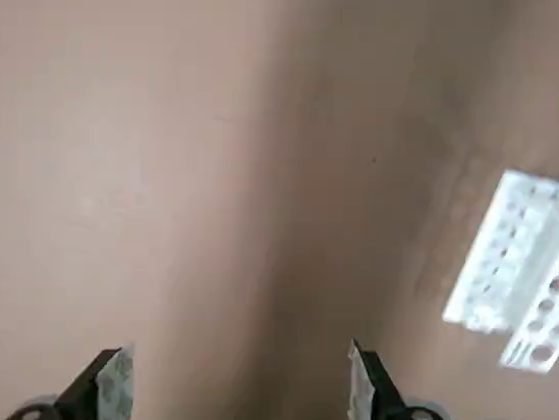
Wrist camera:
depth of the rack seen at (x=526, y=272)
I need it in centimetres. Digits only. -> 49.8
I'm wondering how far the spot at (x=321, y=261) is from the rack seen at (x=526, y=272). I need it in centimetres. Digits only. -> 25.5
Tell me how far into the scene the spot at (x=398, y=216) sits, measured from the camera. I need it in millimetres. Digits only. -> 507
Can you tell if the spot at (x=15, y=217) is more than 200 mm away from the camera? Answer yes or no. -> Yes
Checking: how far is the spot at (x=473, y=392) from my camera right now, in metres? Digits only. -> 0.621
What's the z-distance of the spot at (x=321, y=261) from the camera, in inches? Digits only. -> 20.1
